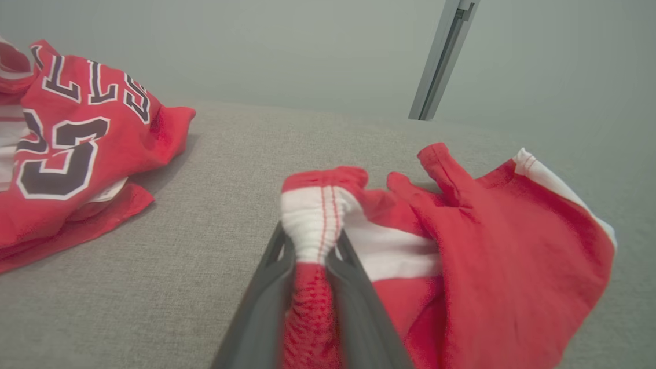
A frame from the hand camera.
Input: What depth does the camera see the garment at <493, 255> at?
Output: 15.3 cm
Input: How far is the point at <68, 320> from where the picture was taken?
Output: 13.5 cm
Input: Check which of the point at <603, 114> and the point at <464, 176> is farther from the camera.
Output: the point at <603, 114>
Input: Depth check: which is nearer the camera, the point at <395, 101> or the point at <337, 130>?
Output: the point at <337, 130>
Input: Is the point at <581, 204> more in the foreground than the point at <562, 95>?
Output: yep
